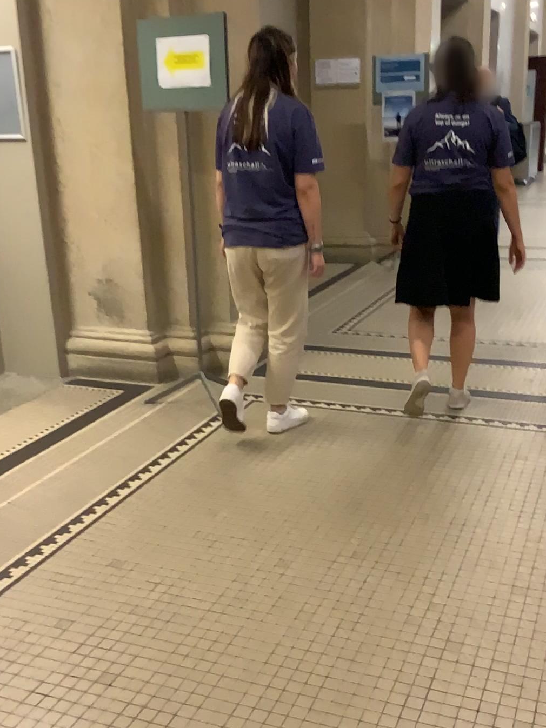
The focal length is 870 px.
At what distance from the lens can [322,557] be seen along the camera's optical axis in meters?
2.88

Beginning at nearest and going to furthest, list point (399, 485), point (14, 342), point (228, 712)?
point (228, 712) < point (399, 485) < point (14, 342)

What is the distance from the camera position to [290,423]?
405 cm

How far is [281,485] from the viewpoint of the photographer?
11.3ft

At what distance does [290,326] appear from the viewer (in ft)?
12.5

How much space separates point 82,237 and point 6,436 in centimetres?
128

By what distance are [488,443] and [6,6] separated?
3261 mm

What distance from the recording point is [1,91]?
15.2 ft

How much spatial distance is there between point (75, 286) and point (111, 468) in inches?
61.9

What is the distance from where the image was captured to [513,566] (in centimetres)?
277

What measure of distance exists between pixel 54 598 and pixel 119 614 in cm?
24

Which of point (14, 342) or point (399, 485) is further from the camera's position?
point (14, 342)

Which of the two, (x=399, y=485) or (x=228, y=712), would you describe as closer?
(x=228, y=712)

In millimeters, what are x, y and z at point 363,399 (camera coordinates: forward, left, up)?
(4392, -458, -183)

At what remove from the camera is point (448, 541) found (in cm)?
295

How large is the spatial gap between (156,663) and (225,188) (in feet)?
6.62

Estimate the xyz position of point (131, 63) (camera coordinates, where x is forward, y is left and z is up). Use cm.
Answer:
(440, 71, 150)

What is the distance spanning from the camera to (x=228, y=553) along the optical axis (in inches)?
115

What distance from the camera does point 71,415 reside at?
4300 millimetres

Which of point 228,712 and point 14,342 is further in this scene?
point 14,342

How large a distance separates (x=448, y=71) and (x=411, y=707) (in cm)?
269

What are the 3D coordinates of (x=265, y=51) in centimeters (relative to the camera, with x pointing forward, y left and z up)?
(352, 3, 126)

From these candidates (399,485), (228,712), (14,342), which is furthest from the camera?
(14,342)
